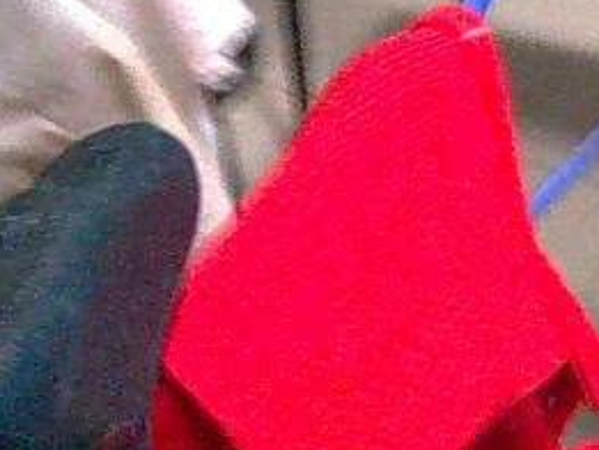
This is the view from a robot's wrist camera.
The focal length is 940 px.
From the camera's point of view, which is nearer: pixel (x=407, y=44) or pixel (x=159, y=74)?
Between pixel (x=407, y=44) and pixel (x=159, y=74), the lens is nearest to pixel (x=407, y=44).
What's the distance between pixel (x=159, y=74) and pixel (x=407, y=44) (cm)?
Measured in 3D, the distance from pixel (x=159, y=74) to pixel (x=407, y=44) is 65.0cm.
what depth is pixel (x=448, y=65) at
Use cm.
As far as I can tell, pixel (x=448, y=65) is 12.4cm from the camera.
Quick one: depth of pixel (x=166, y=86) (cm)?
The range from the camera to pixel (x=166, y=86) is 76.0cm.
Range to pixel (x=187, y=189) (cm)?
From the viewpoint of this photo, pixel (x=187, y=189) is 9.8cm away.
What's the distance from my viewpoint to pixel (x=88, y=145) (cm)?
Along the camera's viewing axis, pixel (x=88, y=145) is 9.7cm out.
